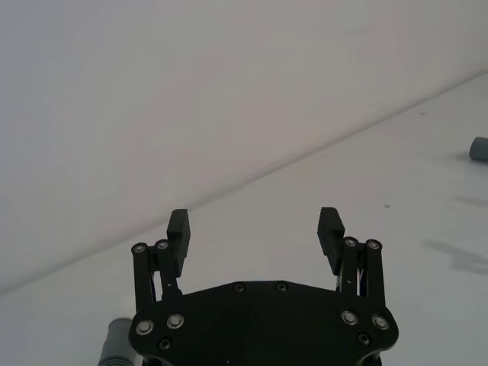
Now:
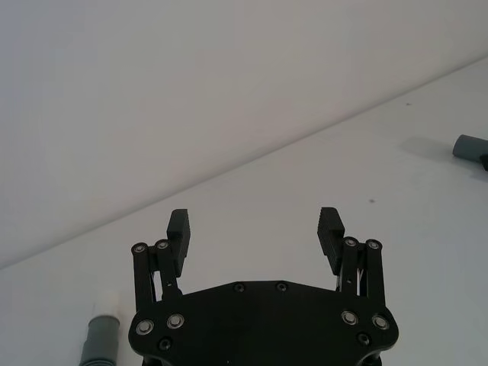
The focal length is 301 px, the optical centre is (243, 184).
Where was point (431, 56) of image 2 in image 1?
[442, 66]
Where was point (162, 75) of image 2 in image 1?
[177, 95]
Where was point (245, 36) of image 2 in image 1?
[253, 56]
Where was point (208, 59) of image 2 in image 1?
[219, 79]
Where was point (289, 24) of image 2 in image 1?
[294, 43]
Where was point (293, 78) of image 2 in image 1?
[302, 93]
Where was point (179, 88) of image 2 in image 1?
[193, 107]
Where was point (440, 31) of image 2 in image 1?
[448, 42]
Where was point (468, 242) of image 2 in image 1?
out of view
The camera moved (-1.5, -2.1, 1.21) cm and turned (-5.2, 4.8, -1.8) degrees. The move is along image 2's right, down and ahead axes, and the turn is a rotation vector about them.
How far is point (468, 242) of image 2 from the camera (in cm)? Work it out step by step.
In image 1: out of view, so can't triangulate
Estimated depth ≈ 29.0 cm
